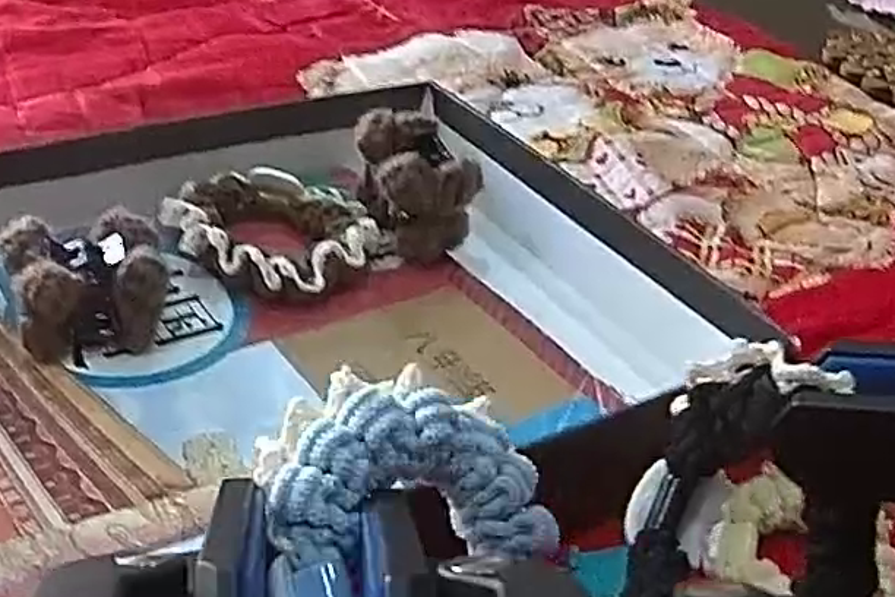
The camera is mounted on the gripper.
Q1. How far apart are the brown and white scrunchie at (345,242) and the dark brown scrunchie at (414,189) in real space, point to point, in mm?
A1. 31

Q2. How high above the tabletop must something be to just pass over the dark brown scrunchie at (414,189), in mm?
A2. 46

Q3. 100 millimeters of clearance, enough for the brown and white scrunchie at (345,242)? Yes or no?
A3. Yes.

